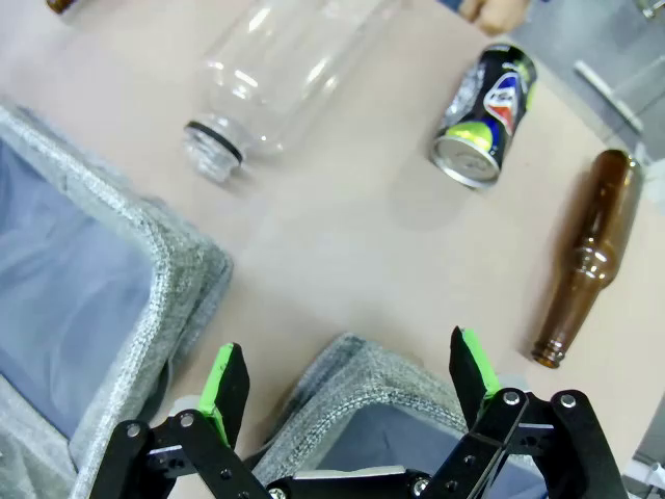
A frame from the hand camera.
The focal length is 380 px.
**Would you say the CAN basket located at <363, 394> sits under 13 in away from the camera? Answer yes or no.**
Yes

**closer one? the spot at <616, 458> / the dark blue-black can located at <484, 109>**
Of the spot at <616, 458> and the dark blue-black can located at <484, 109>, the lower depth value goes to the dark blue-black can located at <484, 109>.

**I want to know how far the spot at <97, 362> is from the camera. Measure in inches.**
The estimated depth of the spot at <97, 362> from the camera is 8.8 in.

